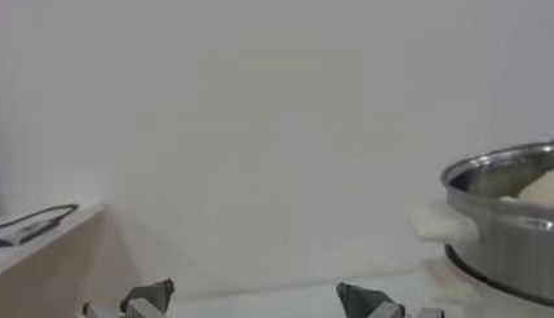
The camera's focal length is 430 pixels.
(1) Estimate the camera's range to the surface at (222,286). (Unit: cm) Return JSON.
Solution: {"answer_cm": 73.8}
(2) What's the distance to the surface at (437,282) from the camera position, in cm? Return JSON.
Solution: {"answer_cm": 40.6}
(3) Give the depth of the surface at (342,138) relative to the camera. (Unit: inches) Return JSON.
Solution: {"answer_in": 27.4}
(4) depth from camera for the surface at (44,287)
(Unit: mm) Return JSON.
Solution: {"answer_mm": 752}
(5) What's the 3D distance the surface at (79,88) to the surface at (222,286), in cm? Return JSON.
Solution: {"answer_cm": 42.2}
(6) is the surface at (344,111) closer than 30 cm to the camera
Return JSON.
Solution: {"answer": false}
